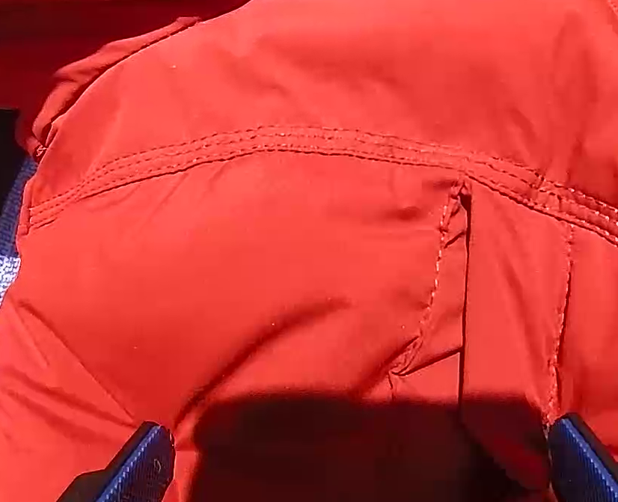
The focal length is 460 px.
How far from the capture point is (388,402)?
0.345 feet

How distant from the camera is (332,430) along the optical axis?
0.104 m

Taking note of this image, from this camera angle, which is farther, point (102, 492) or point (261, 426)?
point (261, 426)

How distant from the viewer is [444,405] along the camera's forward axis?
4.05 inches

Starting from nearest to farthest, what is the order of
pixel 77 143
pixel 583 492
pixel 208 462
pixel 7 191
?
pixel 583 492 < pixel 208 462 < pixel 77 143 < pixel 7 191

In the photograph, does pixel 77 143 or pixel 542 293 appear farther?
pixel 77 143

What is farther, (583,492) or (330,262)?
(330,262)

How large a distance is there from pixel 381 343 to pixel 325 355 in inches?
0.54

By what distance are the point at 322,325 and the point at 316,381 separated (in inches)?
0.53

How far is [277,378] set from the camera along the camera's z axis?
0.354 ft

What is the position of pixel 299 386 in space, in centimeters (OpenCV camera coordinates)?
(-0.3, 3.2, 10.7)

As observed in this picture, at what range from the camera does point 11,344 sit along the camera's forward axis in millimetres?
123

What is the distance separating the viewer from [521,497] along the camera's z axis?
90 mm

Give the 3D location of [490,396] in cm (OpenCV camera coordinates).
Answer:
(4.3, 3.5, 10.0)

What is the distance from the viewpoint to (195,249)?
0.113m

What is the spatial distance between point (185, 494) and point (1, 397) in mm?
70

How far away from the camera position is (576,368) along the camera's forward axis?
10.2 cm

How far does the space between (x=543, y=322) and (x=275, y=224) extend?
72mm

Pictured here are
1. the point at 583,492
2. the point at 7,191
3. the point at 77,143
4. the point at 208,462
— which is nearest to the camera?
the point at 583,492

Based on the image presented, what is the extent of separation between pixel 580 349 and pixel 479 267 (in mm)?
35

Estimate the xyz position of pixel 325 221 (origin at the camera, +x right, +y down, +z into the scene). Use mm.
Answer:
(4, -7, 114)

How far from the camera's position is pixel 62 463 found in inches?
4.08

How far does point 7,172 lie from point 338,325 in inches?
8.69
